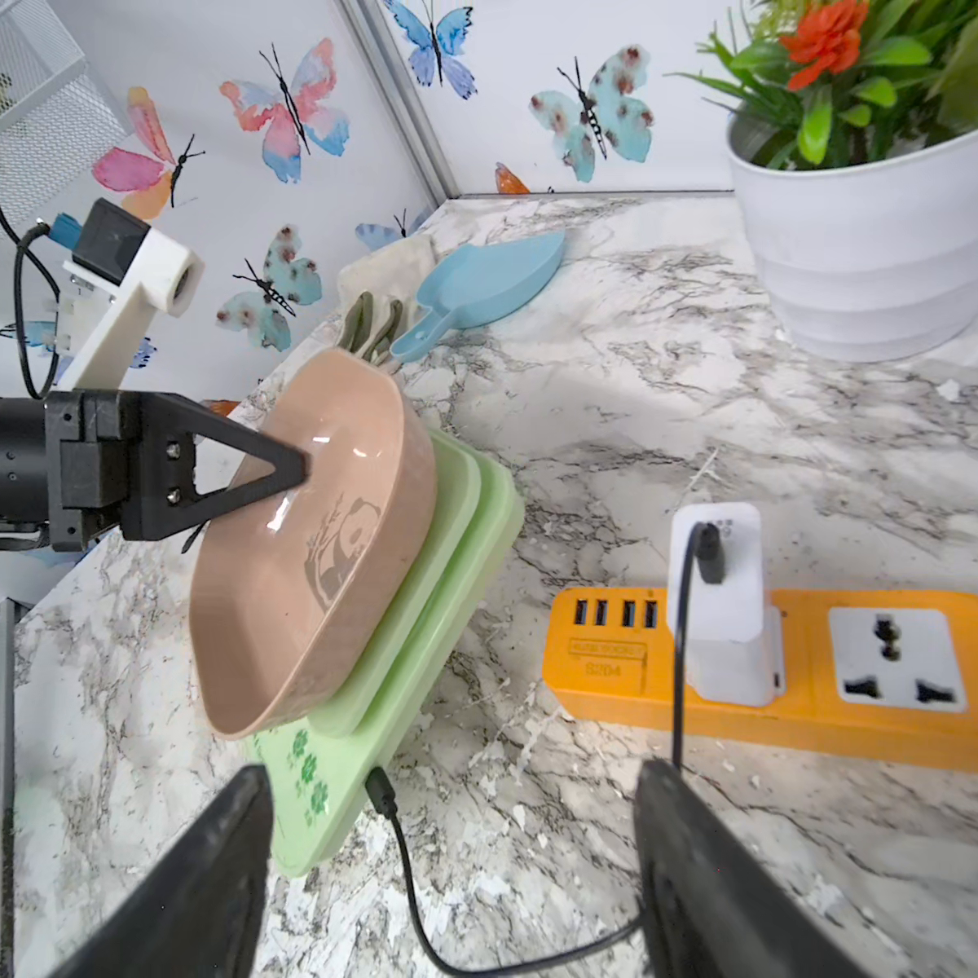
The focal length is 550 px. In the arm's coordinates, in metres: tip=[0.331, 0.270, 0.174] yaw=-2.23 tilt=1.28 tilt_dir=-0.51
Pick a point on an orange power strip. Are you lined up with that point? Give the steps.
Orange power strip: pixel (609, 646)
Where the gripper would land, going straight down: (637, 941)
Gap right in the image ~ 0.017 m, after correcting for the viewing angle (in raw pixels, the point is left of the landing spot)
Gap up in the image ~ 0.092 m
Image right, in the arm's axes = (cos(yaw), sin(yaw)) = (cos(-2.23), sin(-2.23)) = (-0.612, -0.790)
Image up, in the arm's axes = (-sin(yaw), cos(yaw)) = (0.790, -0.612)
Move = gap right * image right + gap up * image up = 0.017 * (-0.612, -0.790) + 0.092 * (0.790, -0.612) = (0.062, -0.070) m
Target = tip + move = (0.331, 0.270) + (0.062, -0.070) = (0.393, 0.200) m
Length of the move = sqrt(0.062**2 + (-0.070)**2) = 0.094 m
Lined up (within 0.02 m)? 0.094 >= 0.02, so no
